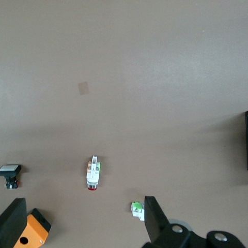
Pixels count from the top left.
Tell me the gap between the fingertips and the button seen at (93, 174).
A: 52 cm
B: 33 cm
B
